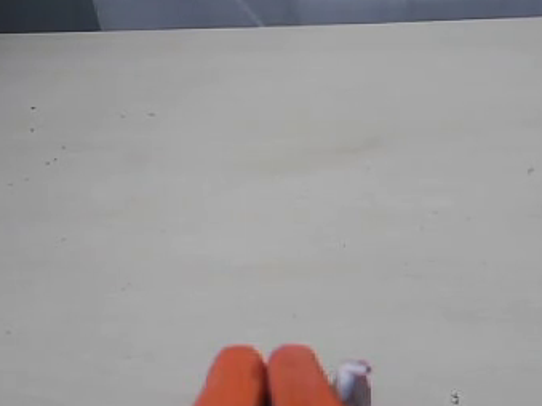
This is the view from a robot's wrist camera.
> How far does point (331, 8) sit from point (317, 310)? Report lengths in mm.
Roughly 416 mm
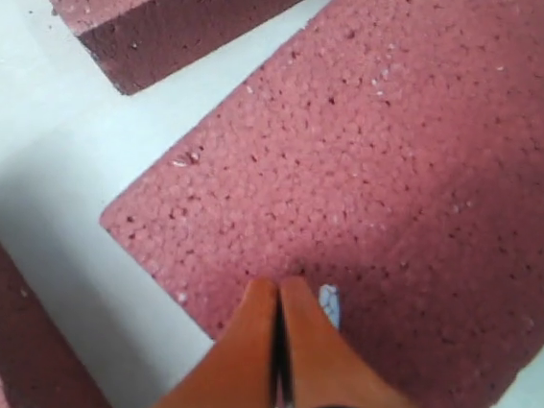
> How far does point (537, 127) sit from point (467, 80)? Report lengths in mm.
Roughly 24 mm
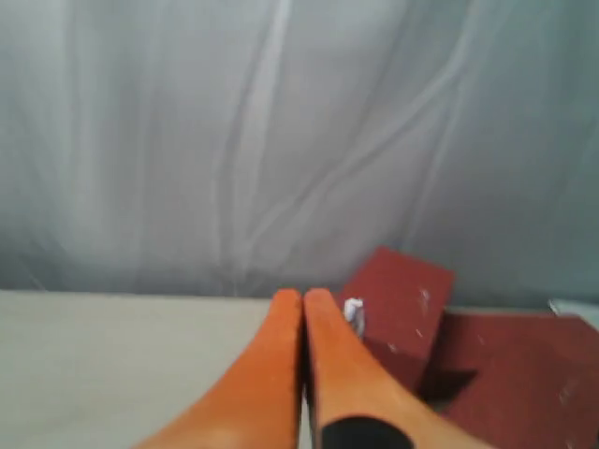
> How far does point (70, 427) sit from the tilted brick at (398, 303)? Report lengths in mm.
Roughly 356 mm
